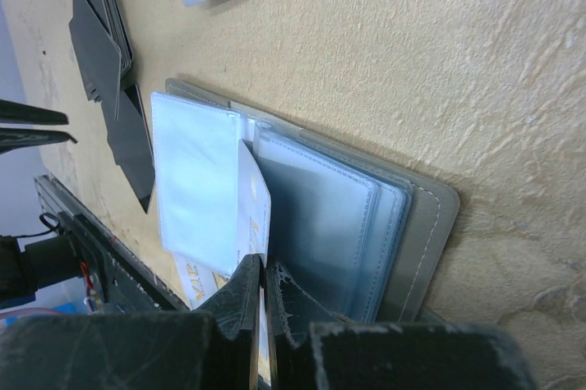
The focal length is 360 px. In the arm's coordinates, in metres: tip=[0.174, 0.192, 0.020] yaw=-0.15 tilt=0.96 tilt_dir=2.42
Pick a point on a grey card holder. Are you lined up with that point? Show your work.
Grey card holder: at (433, 207)
Spot straight below the gripper: (292, 253)
Offset right in the picture ≈ 0.058 m
Offset up in the picture ≈ 0.039 m
Picture right, in the arm's axes = (cos(yaw), sin(yaw)) = (cos(-0.15), sin(-0.15)) = (0.989, -0.149)
Picture up, in the arm's axes = (-sin(yaw), cos(yaw)) = (0.149, 0.989)
Move = offset right × picture right + offset up × picture up = 0.058 × (0.989, -0.149) + 0.039 × (0.149, 0.989) = (0.063, 0.030) m
New position = tip + move = (0.174, 0.192) + (0.063, 0.030) = (0.237, 0.222) m
Distance to move = √(0.063² + 0.030²) = 0.070 m
Lined up (within 0.02 m)? 0.070 ≥ 0.02, so no
